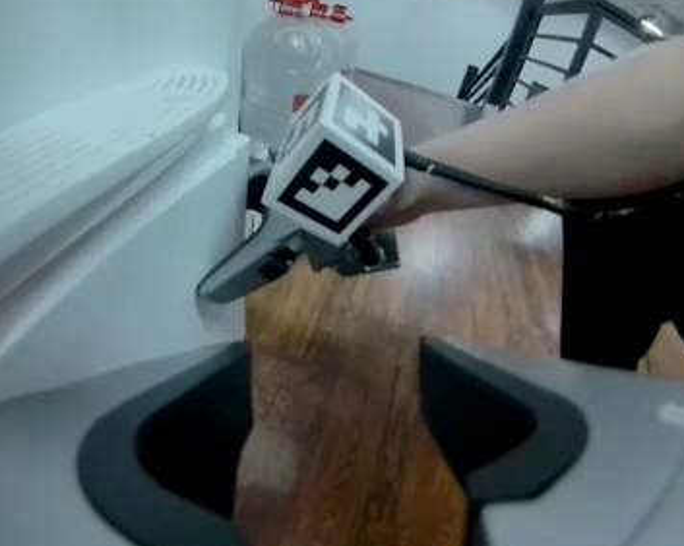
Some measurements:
i need the depth for the spot at (x=92, y=41)
Use centimeters.
7.5
i need the depth for the spot at (x=309, y=76)
Use centimeters.
67.8
i need the depth for the spot at (x=462, y=105)
Use centimeters.
189.2
i need the depth for the spot at (x=117, y=117)
Use centimeters.
8.7
i need the depth for the spot at (x=404, y=26)
Use centimeters.
305.1
i need the depth for the spot at (x=128, y=289)
Use centimeters.
14.3
Along the viewing direction, how far away is the spot at (x=353, y=43)? Use centimeters.
95.4
If you stretched a string from the spot at (x=92, y=41) straight to the spot at (x=404, y=26), how long would it be? Use centimeters.
451.2
